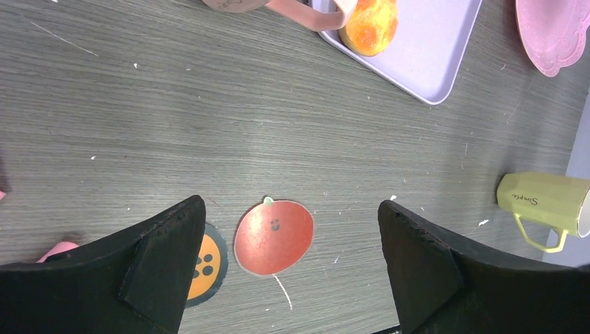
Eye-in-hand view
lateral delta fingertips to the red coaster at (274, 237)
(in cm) 1.8 centimetres left to line up with the red coaster at (274, 237).
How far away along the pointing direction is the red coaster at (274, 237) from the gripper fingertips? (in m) Looks like 0.058 metres.
